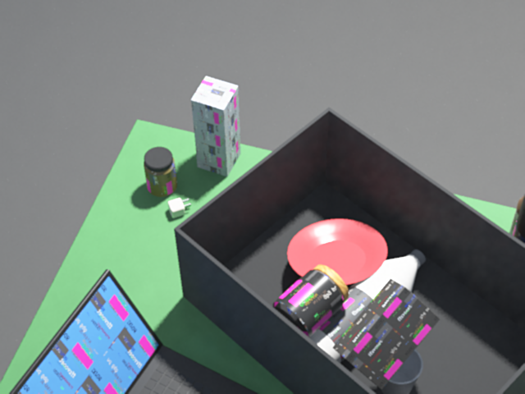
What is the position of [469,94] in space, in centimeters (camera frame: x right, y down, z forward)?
(62.1, -30.6, 314.4)

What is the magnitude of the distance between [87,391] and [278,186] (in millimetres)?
535

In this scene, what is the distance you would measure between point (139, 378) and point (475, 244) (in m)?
0.65

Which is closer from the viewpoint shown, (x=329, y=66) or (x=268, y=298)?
(x=268, y=298)

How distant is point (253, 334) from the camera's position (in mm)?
1849

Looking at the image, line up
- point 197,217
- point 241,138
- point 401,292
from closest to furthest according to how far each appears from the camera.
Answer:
point 401,292 → point 197,217 → point 241,138

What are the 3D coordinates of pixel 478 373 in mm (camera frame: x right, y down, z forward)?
(390, 318, 1895)

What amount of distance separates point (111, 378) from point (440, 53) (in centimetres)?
180.4

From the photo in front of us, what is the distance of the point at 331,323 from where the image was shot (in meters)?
1.86

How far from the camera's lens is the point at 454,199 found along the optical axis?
73.41 inches

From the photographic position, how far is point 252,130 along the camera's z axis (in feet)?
10.06

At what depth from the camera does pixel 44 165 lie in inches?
117.90

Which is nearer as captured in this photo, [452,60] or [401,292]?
[401,292]

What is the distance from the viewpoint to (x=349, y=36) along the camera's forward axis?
3.30 meters

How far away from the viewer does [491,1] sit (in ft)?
11.14

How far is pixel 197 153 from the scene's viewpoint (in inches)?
85.16

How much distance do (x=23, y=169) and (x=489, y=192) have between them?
4.314 feet
